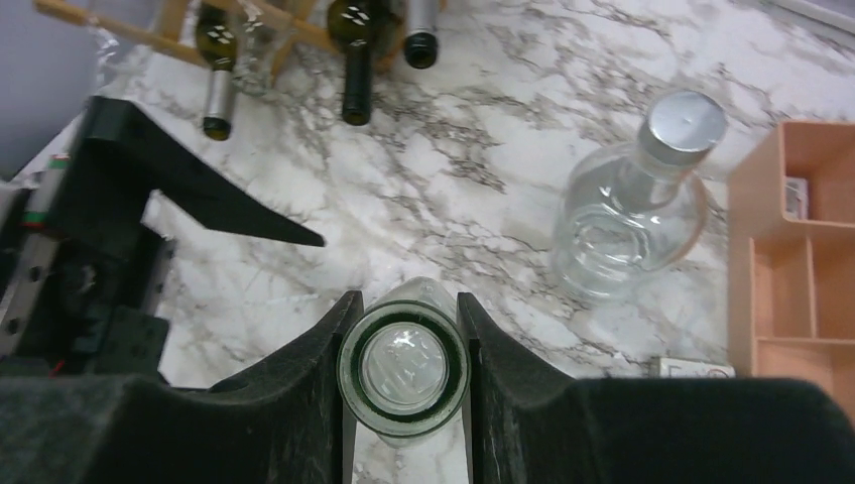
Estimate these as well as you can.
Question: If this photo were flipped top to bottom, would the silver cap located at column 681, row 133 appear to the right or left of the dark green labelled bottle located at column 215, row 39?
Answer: right

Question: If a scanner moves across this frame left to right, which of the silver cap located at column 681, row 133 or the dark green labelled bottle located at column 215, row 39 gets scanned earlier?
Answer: the dark green labelled bottle

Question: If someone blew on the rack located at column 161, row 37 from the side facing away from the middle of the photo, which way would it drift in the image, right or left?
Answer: right

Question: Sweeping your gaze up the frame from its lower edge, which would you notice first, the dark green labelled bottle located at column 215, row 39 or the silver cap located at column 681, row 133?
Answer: the silver cap

